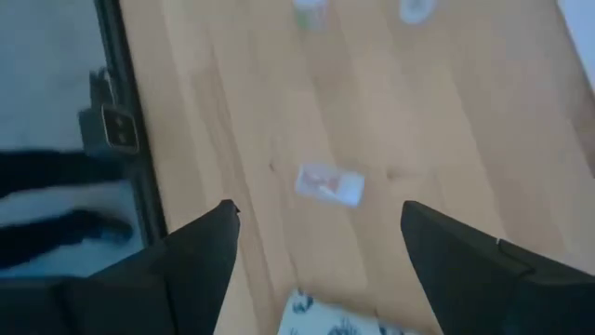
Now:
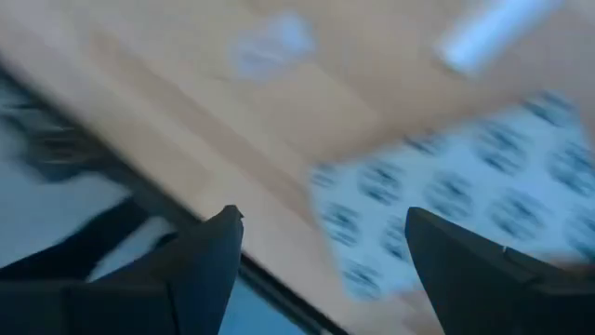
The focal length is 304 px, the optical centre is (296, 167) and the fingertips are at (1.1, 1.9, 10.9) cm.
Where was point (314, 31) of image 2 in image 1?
[366, 197]
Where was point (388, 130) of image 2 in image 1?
[369, 294]
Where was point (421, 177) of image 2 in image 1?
out of view
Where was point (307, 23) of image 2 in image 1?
[365, 187]
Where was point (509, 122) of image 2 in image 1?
out of view
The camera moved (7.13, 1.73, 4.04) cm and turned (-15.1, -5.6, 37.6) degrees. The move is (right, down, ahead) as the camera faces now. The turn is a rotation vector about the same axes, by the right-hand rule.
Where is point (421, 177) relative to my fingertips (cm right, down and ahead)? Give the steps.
In image 1: out of view, so can't triangulate
Depth by eye ≈ 25.4 cm
Right of the camera = (x - centre x) * depth / focal length = (421 - 296) * 25.4 / 304 = 10.4 cm
Down from the camera = (y - centre y) * depth / focal length = (177 - 167) * 25.4 / 304 = 0.8 cm
Offset = (right, down, depth) - fingertips = (10.4, 0.8, 25.4) - (1.1, 1.9, 10.9) = (9.3, -1.1, 14.5) cm
Would the fingertips close on that exact spot? no
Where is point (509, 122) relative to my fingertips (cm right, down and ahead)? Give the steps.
In image 1: out of view, so can't triangulate
Depth by eye ≈ 23.6 cm
Right of the camera ≈ 16.8 cm
Down from the camera ≈ -3.5 cm
Offset = (right, down, depth) - fingertips = (16.8, -3.5, 23.6) - (1.1, 1.9, 10.9) = (15.7, -5.4, 12.7) cm
Would the fingertips close on that exact spot? no
